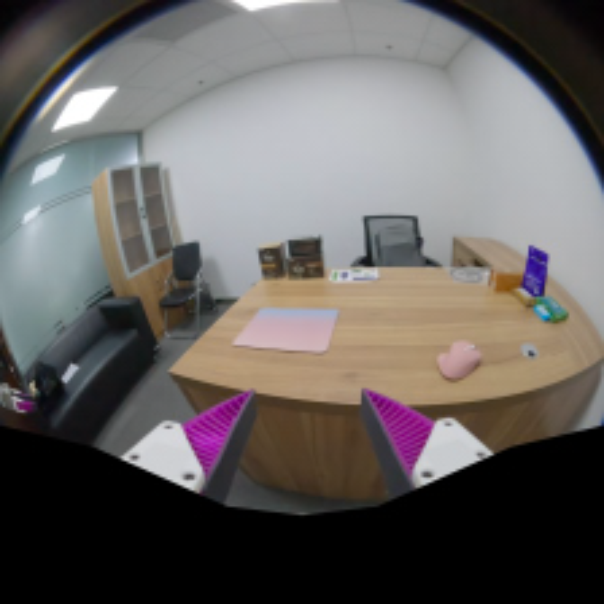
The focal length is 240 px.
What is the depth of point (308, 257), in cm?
95.0
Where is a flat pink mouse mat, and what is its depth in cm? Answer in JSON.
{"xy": [289, 330], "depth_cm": 65.0}
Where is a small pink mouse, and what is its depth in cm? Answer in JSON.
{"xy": [459, 359], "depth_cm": 38.8}
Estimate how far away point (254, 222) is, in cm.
219.4
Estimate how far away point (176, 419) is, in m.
1.208
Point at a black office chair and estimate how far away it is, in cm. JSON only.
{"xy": [397, 244], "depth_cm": 147.8}
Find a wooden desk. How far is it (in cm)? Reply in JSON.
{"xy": [378, 346], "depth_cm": 53.0}
